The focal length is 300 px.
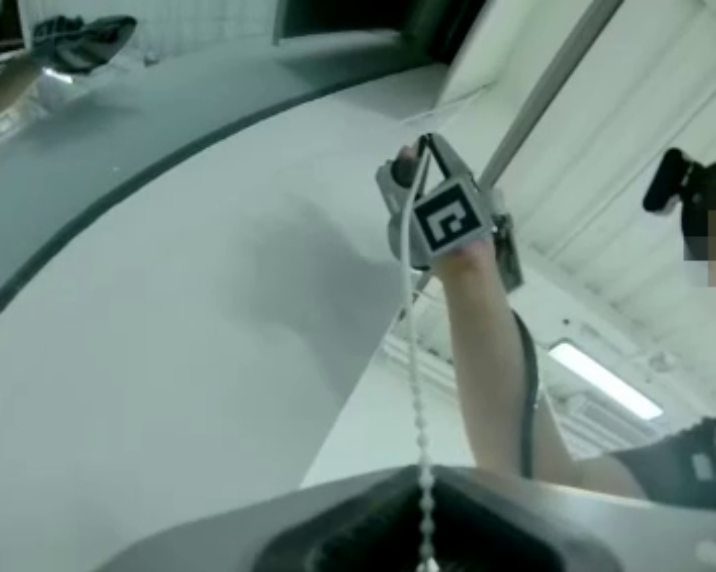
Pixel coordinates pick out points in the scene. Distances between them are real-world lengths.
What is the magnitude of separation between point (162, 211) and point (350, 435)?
2.346 m

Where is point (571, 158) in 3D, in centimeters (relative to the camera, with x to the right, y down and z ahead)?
(102.1, -66.3, 123.5)

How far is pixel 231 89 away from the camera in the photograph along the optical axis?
0.514m

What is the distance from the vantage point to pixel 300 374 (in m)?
0.269

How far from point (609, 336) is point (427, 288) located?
1290 millimetres

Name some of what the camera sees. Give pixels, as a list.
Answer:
- bead chain [421, 411]

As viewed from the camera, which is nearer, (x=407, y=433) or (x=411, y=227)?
(x=411, y=227)

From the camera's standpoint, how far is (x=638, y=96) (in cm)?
88.7

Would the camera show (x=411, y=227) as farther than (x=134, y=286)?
No

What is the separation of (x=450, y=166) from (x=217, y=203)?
26.8cm

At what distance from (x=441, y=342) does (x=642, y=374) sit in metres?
1.733

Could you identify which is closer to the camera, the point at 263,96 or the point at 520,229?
the point at 263,96

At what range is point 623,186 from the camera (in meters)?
1.156

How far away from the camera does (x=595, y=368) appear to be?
162.2 centimetres

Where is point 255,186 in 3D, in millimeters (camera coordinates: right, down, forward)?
(-132, -127, 387)

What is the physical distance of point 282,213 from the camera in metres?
0.372

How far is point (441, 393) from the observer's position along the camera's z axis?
105.27 inches

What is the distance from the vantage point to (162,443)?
8.29 inches
